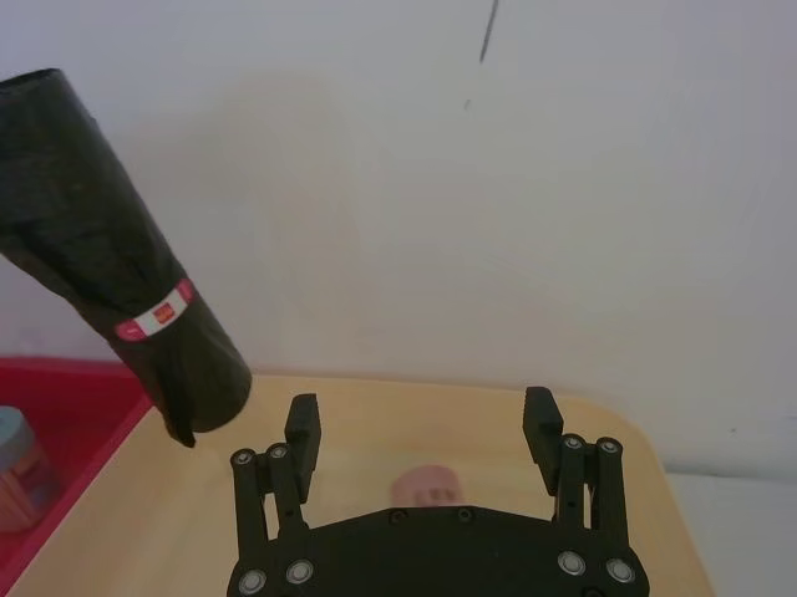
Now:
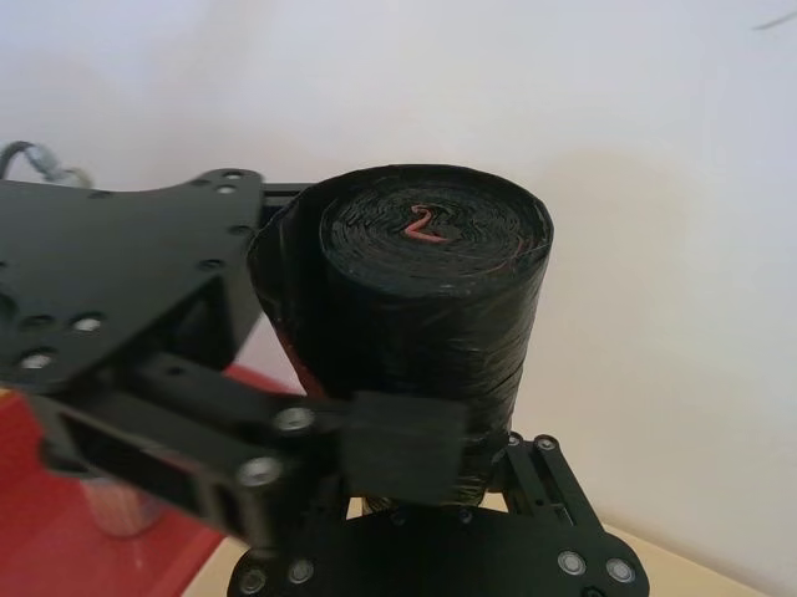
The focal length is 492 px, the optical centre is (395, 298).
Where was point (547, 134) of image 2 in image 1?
[243, 87]
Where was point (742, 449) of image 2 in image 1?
[475, 286]
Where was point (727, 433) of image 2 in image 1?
[460, 276]
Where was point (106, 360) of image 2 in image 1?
out of view
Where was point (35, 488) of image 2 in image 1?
out of view
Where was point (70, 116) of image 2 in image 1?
out of view
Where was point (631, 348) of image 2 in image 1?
[370, 233]
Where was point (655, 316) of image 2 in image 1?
[373, 202]
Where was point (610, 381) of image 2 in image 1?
[369, 264]
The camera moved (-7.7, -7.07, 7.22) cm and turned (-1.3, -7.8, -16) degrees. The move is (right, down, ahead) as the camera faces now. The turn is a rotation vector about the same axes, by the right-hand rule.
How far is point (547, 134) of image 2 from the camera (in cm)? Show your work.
In image 1: (243, 87)
Lens distortion: small
With the camera's turn undone = (243, 87) rotated by (1.3, 7.8, 16) degrees = (376, 55)
Disparity in x = 376 - 547 = -171 px
Pixels from centre = 376 - 395 = -19 px
Depth = (focal length * move right - pixels from centre * move ahead) / disparity = (492 * (-7.7) - (-19) * 7.22) / (-171) = (-3788.4 - (-137.18)) / (-171) = -3651.22 / (-171) = 21.4 cm
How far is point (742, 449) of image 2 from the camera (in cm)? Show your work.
In image 1: (475, 286)
Lens distortion: small
With the camera's turn undone = (475, 286) rotated by (1.3, 7.8, 16) degrees = (547, 307)
Disparity in x = 547 - 742 = -195 px
Pixels from centre = 547 - 395 = 152 px
Depth = (focal length * move right - pixels from centre * move ahead) / disparity = (492 * (-7.7) - 152 * 7.22) / (-195) = (-3788.4 - 1097.44) / (-195) = -4885.84 / (-195) = 25.1 cm
